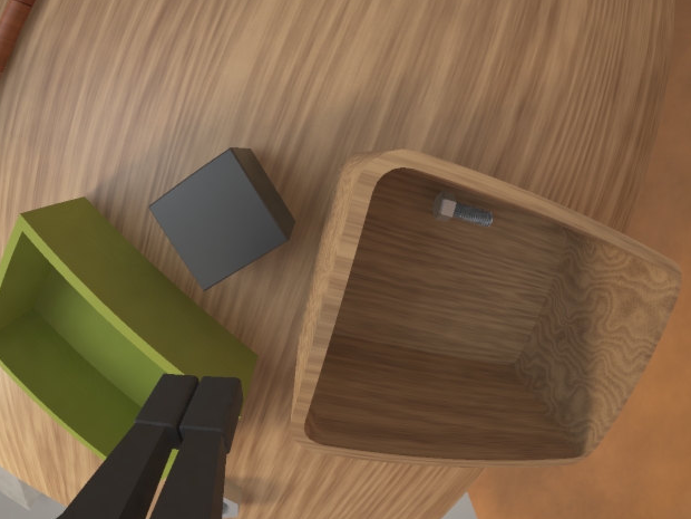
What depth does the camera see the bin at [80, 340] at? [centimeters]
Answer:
18.5 cm
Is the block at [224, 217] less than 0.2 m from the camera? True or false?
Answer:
true
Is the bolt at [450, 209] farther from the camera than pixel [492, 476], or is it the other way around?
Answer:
pixel [492, 476]
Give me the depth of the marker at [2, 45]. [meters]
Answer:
0.118 m
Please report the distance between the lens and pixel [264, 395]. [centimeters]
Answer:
20.5 cm
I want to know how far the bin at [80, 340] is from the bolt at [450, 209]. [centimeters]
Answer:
23.0 cm
